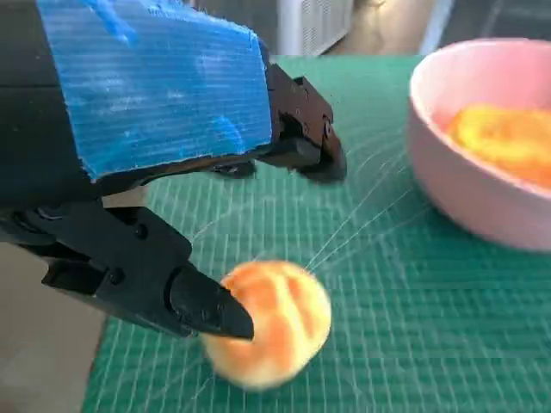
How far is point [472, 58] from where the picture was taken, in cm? 28.7cm.
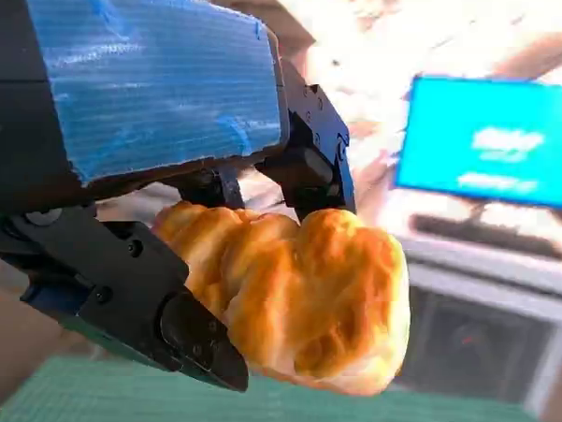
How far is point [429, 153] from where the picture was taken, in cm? 111.2cm.
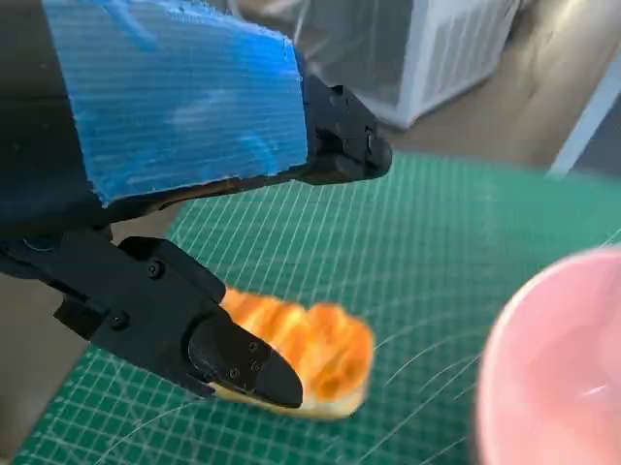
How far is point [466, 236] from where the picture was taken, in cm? 30.6cm.
